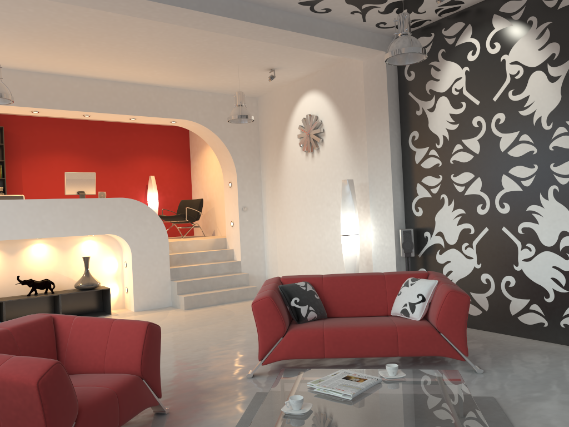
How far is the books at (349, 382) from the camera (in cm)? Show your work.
Opposite edges: (307, 384), (381, 379)
Actual size ≈ 44.9 cm
Size in the image = √((381 - 307)² + (384 - 379)²) = 74 px
Focal length ≈ 490 px
Depth = focal length × actual size / size in the image = 490 × 44.9 / 74 = 297.3 cm
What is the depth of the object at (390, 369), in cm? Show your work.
Opposite edges: (380, 375), (403, 372)
Actual size ≈ 14.9 cm
Size in the image = √((403 - 380)² + (375 - 372)²) = 23 px
Depth = focal length × actual size / size in the image = 490 × 14.9 / 23 = 317.4 cm
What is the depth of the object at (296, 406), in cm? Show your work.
Opposite edges: (281, 407), (311, 407)
Actual size ≈ 15.9 cm
Size in the image = 311 - 281 = 30 px
Depth = focal length × actual size / size in the image = 490 × 15.9 / 30 = 259.7 cm
